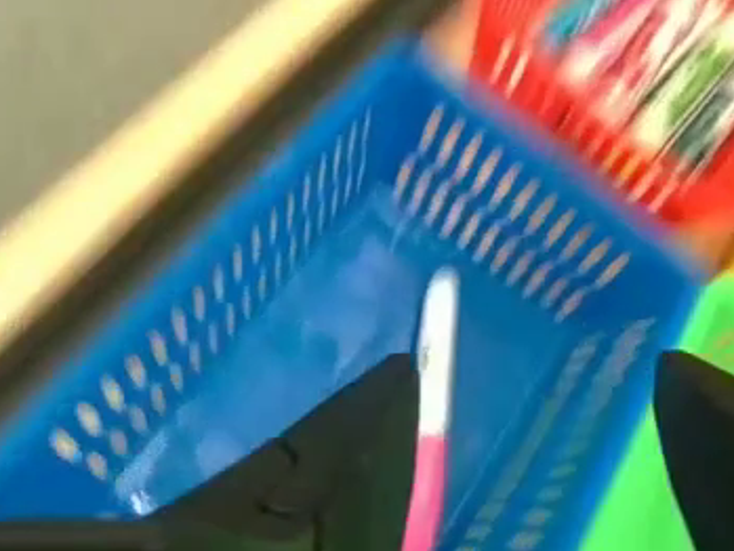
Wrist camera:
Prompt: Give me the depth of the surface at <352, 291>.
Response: That's 223 millimeters.

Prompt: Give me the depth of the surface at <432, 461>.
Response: That's 199 millimeters.

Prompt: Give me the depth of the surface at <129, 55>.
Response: That's 1179 millimeters.

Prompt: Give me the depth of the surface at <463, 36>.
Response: That's 262 millimeters.

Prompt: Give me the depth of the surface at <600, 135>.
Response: That's 207 millimeters.

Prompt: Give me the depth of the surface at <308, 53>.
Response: That's 239 millimeters.

